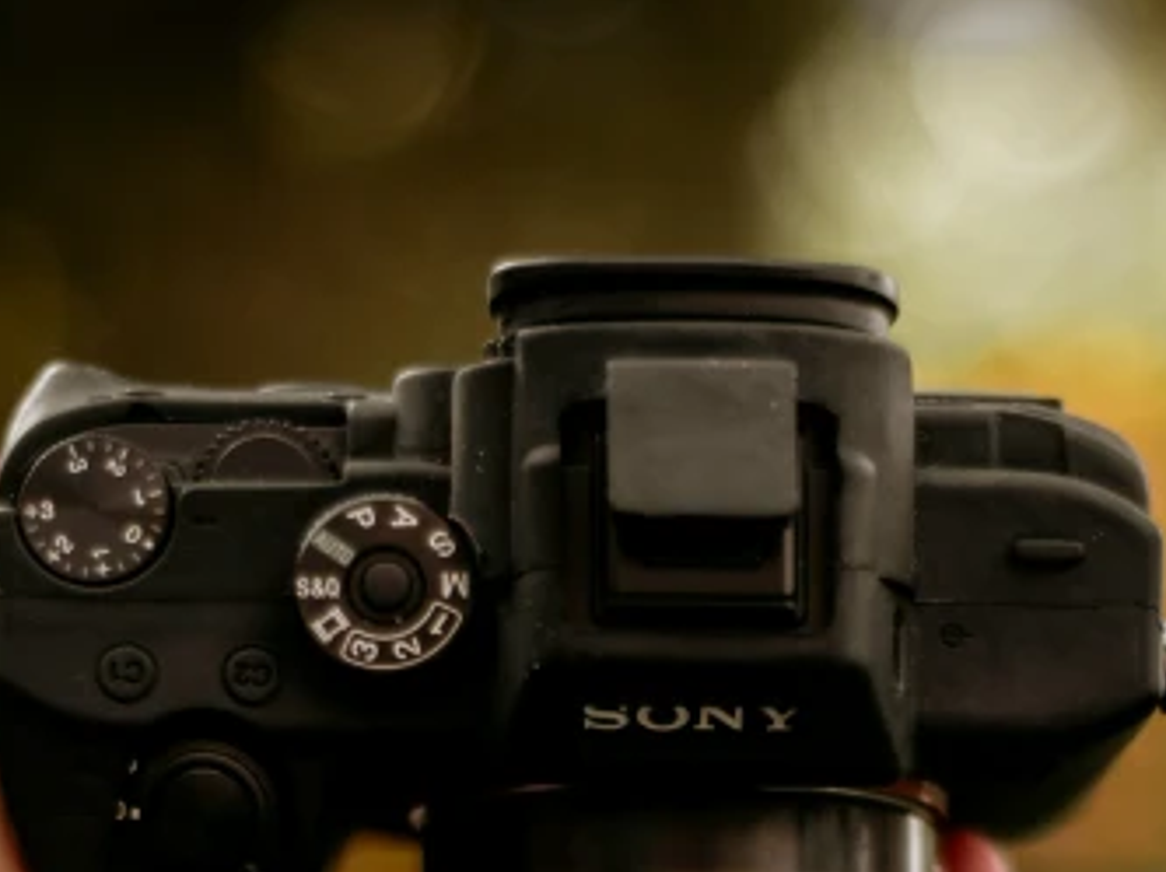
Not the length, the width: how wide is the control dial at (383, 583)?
0.8 inches.
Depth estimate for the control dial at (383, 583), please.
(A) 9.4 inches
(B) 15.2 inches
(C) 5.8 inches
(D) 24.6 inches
(D)
